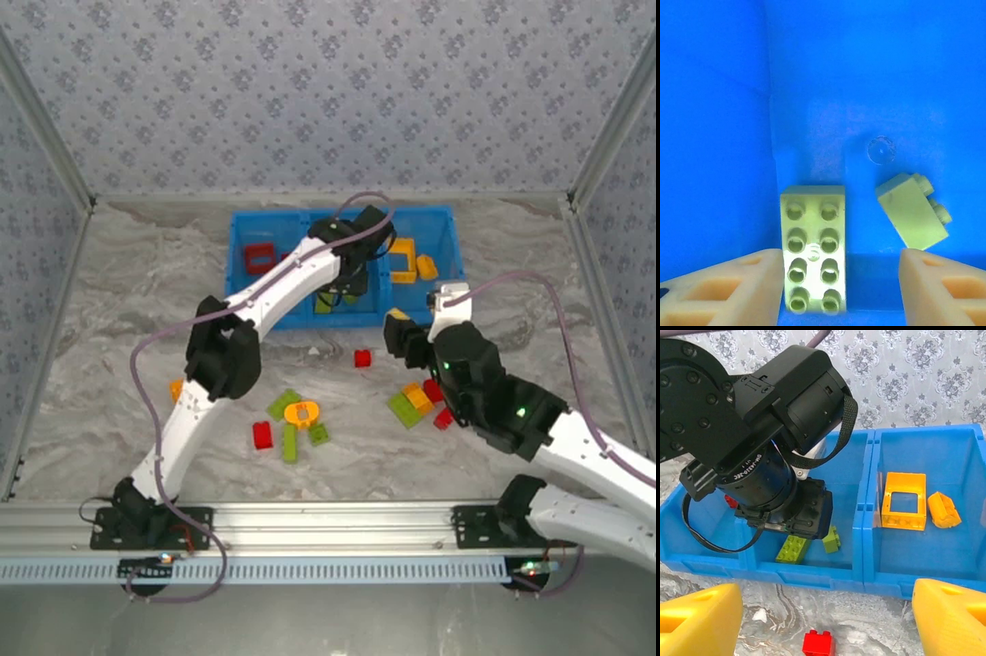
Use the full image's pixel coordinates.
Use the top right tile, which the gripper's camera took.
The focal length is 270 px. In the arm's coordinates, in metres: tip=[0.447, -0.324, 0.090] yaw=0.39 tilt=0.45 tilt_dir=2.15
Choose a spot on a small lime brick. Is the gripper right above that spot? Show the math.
Small lime brick: at (913, 217)
Spot straight below the gripper: (848, 233)
Error right in the picture ~ 0.031 m
Error up in the picture ~ 0.011 m
Picture right, in the arm's axes = (cos(yaw), sin(yaw)) = (cos(0.39), sin(0.39)) = (0.925, 0.380)
Picture up, in the arm's axes = (-sin(yaw), cos(yaw)) = (-0.380, 0.925)
Move = error right * picture right + error up * picture up = 0.031 * (0.925, 0.380) + 0.011 * (-0.380, 0.925) = (0.024, 0.022) m
New position = tip + move = (0.447, -0.324) + (0.024, 0.022) = (0.471, -0.302) m
Length of the move = sqrt(0.024**2 + 0.022**2) = 0.033 m
Lined up (within 0.02 m)? 0.033 >= 0.02, so no
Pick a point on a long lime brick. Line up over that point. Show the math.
Long lime brick: at (813, 248)
Spot straight below the gripper: (848, 233)
Error right in the picture ~ -0.017 m
Error up in the picture ~ -0.007 m
Picture right, in the arm's axes = (cos(yaw), sin(yaw)) = (cos(0.39), sin(0.39)) = (0.925, 0.380)
Picture up, in the arm's axes = (-sin(yaw), cos(yaw)) = (-0.380, 0.925)
Move = error right * picture right + error up * picture up = -0.017 * (0.925, 0.380) + (-0.007) * (-0.380, 0.925) = (-0.013, -0.013) m
New position = tip + move = (0.447, -0.324) + (-0.013, -0.013) = (0.434, -0.337) m
Length of the move = sqrt((-0.013)**2 + (-0.013)**2) = 0.018 m
Lined up before moving (within 0.02 m)? 0.018 < 0.02, so yes
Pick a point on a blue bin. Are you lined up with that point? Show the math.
Blue bin: at (698, 102)
Spot straight below the gripper: (848, 233)
Error right in the picture ~ -0.048 m
Error up in the picture ~ 0.057 m
Picture right, in the arm's axes = (cos(yaw), sin(yaw)) = (cos(0.39), sin(0.39)) = (0.925, 0.380)
Picture up, in the arm's axes = (-sin(yaw), cos(yaw)) = (-0.380, 0.925)
Move = error right * picture right + error up * picture up = -0.048 * (0.925, 0.380) + 0.057 * (-0.380, 0.925) = (-0.066, 0.034) m
New position = tip + move = (0.447, -0.324) + (-0.066, 0.034) = (0.381, -0.290) m
Length of the move = sqrt((-0.066)**2 + 0.034**2) = 0.074 m
Lined up (within 0.02 m)? 0.074 >= 0.02, so no
